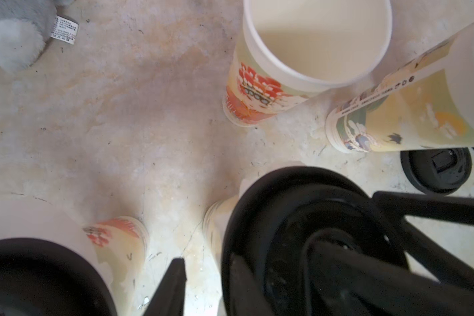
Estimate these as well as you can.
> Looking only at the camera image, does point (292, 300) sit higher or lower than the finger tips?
Lower.
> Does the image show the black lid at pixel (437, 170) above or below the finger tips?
Above.
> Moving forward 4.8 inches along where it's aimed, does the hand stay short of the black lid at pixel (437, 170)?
Yes.
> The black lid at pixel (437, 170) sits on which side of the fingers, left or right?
right
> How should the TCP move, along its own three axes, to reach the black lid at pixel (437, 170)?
11.8 inches right, 2.9 inches down and 7.1 inches forward.
